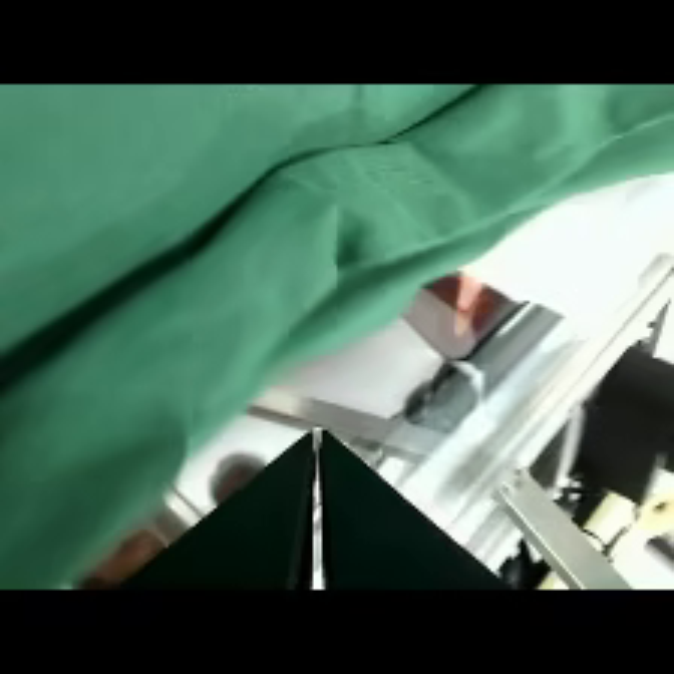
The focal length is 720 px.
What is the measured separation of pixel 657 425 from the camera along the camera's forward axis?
1.983 ft

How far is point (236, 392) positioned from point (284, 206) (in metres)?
0.076

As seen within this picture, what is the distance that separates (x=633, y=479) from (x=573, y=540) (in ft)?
0.508

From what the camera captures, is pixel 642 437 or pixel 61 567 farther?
pixel 642 437

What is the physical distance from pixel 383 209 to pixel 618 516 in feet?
2.582

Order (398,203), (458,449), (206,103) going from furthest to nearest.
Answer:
(458,449)
(398,203)
(206,103)

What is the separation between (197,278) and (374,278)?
10.8 cm

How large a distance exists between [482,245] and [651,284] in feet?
1.313

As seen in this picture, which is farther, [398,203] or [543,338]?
[543,338]

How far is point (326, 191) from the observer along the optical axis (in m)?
0.270

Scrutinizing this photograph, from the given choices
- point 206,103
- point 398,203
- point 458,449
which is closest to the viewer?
point 206,103

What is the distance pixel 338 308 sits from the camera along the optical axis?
31.8cm

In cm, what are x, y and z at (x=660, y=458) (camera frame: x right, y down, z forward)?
(29.4, 9.4, 61.3)

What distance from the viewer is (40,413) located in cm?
21.9

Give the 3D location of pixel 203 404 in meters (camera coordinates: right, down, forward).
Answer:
(-0.042, 0.021, 0.272)

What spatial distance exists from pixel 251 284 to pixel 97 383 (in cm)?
6.6

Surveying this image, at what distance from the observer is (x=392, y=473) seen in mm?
449

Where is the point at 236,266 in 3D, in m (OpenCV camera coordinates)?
(-0.027, -0.029, 0.252)

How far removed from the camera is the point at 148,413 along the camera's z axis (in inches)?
9.94

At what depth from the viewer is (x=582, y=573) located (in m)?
0.495

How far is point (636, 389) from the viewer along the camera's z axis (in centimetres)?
62.2

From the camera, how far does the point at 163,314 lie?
9.38 inches

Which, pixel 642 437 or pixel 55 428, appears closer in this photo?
pixel 55 428
